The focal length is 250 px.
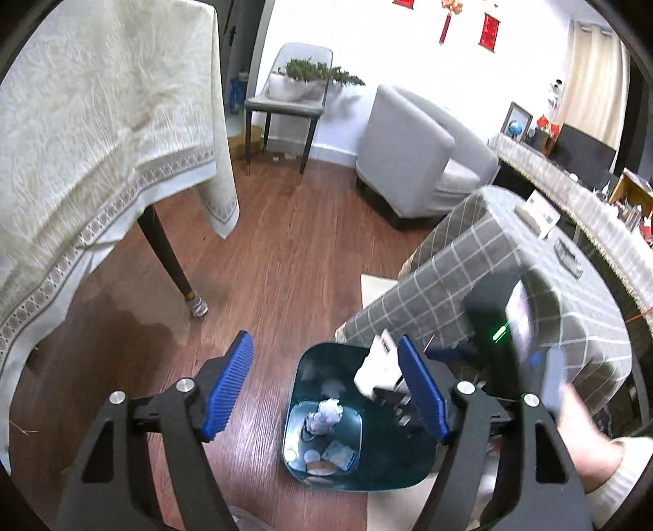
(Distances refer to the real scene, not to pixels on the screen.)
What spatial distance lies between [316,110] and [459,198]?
862mm

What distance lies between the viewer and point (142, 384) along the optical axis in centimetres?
46.0

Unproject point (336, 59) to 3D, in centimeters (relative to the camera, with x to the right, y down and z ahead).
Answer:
(7.7, -132.0, 115.8)

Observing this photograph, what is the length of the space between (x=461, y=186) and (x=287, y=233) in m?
0.888

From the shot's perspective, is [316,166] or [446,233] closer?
[446,233]

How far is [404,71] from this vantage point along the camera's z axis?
1168 mm

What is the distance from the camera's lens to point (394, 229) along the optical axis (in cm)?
119.3

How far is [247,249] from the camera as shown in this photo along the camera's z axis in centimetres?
87.6

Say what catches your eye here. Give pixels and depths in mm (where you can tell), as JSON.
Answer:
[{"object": "plant", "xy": [306, 71], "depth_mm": 933}, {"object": "grey armchair", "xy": [416, 159], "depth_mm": 944}, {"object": "dark teal trash bin", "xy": [383, 465], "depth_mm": 376}, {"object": "cream cloth", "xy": [102, 142]}, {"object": "dark leg", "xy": [167, 261], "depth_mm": 469}, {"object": "crumpled white tissue", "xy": [326, 413], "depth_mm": 504}]

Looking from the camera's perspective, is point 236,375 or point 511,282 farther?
point 511,282

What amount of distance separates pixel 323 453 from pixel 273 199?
1.045 meters

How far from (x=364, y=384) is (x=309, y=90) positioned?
4.867 feet

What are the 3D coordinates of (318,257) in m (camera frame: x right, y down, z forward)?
(-0.024, -0.048, 0.927)

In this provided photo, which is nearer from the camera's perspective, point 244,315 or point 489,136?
point 244,315

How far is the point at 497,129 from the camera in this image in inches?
51.72

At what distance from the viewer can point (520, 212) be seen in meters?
0.335

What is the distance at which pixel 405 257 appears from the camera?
1.048 m

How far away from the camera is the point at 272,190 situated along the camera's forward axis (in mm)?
1200
